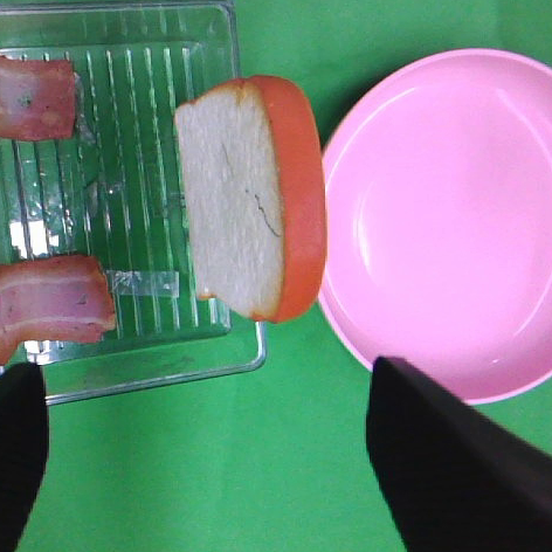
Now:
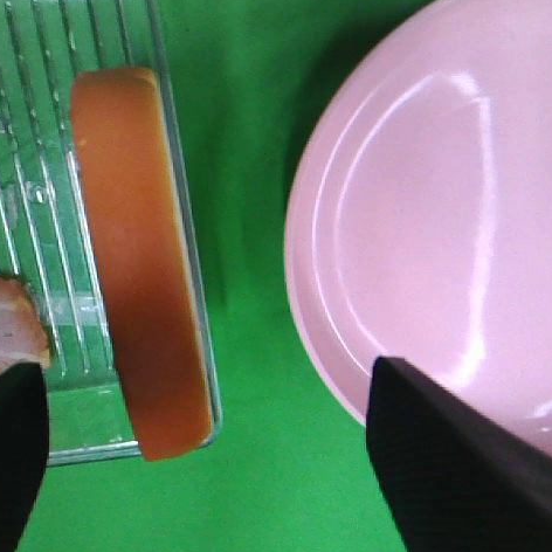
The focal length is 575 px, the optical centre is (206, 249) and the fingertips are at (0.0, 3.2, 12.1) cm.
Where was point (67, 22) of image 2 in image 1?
[150, 67]
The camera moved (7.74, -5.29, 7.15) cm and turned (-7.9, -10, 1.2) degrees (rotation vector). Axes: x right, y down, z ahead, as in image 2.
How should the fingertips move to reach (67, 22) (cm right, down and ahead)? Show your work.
Match in image 1: (150, 67)
Lens distortion: small
Corrected for the turn = (150, 67) rotated by (7.9, 10, -1.2) degrees = (246, -24)
Shift in x = 246 - 67 = 179 px
Pixels from centre = 246 - 206 = 40 px
Depth = (focal length * move right - pixels from centre * move ahead) / shift = (575 * 7.74 - 40 * 7.15) / 179 = (4450.5 - 286) / 179 = 4164.5 / 179 = 23.3 cm
Right of the camera = (x - centre x) * depth / focal length = (67 - 206) * 23.3 / 575 = -5.6 cm
Down from the camera = (y - centre y) * depth / focal length = (22 - 249) * 23.3 / 575 = -9.2 cm
Offset = (right, down, depth) - fingertips = (-5.6, -9.2, 23.3) - (0.0, 3.2, 12.1) = (-5.6, -12.4, 11.2) cm
Would the fingertips close on that exact spot? no
